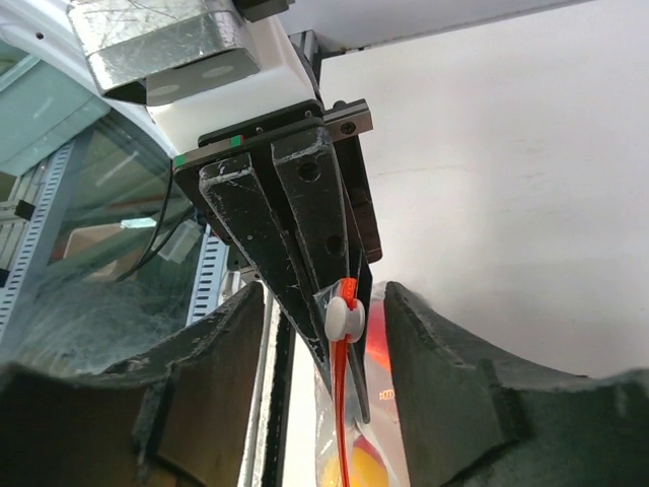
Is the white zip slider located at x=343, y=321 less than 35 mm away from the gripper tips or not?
yes
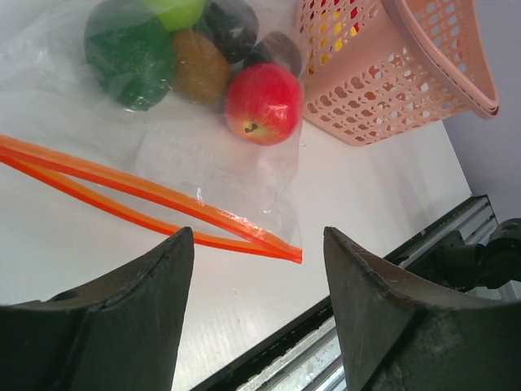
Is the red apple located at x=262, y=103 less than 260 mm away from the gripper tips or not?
yes
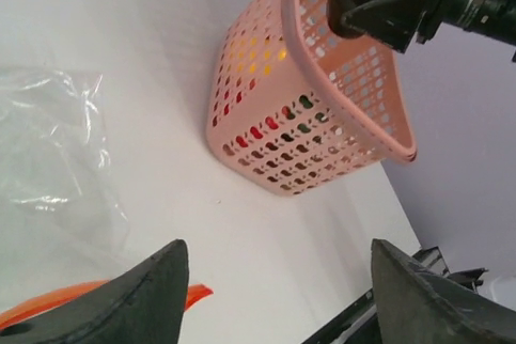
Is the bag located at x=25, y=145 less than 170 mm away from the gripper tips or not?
no
